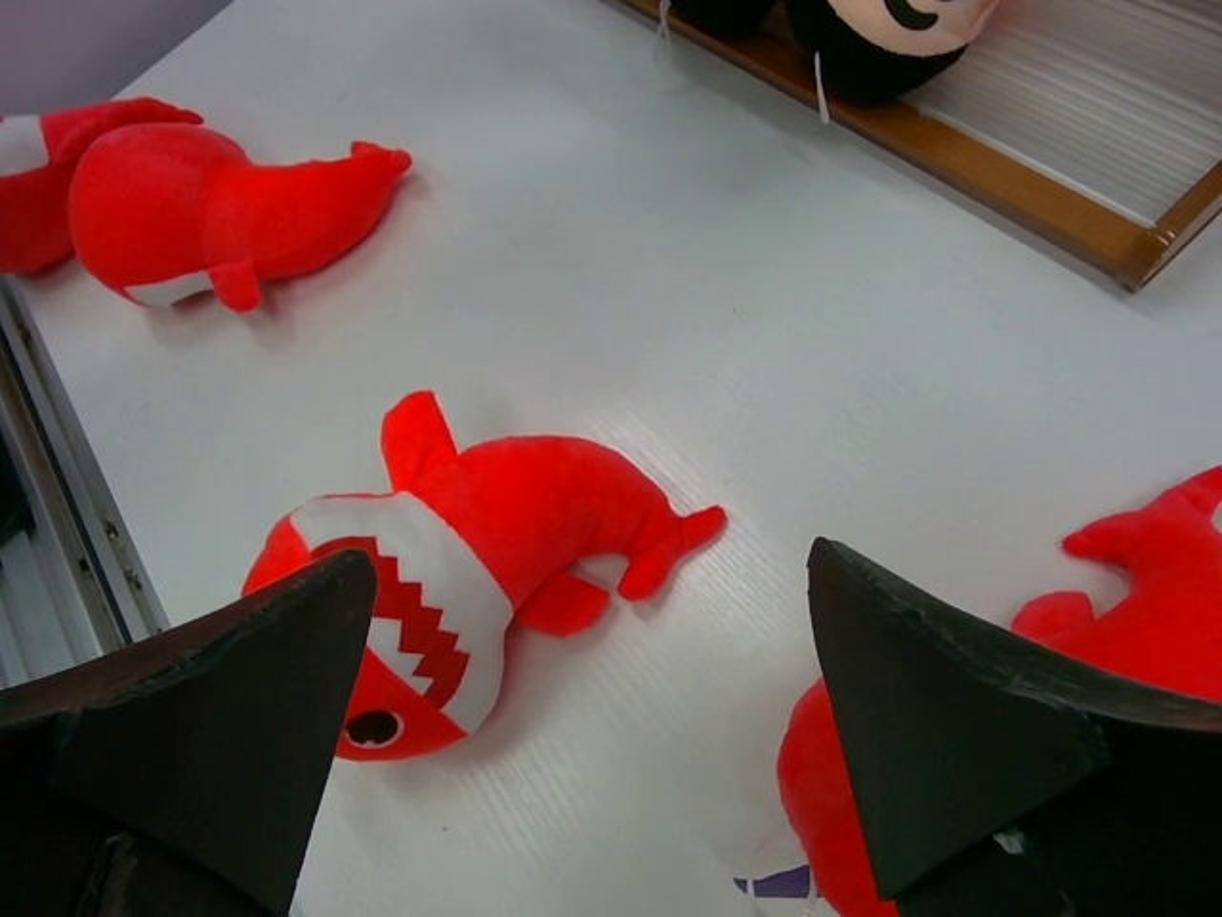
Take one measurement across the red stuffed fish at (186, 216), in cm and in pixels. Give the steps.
Physical size ≈ 18.2 cm
Edges: (69, 211), (376, 226)
Apparent size = √((376 − 69)² + (226 − 211)²) = 307 px
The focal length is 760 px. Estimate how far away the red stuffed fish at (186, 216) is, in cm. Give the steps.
Distance = focal length × physical size ÷ apparent size = 760 × 18.2 ÷ 307 = 45.1 cm
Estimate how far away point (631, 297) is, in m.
0.431
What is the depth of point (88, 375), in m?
0.528
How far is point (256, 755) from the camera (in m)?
0.101
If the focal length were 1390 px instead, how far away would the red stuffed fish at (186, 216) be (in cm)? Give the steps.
Distance = focal length × physical size ÷ apparent size = 1390 × 18.2 ÷ 307 = 82.4 cm
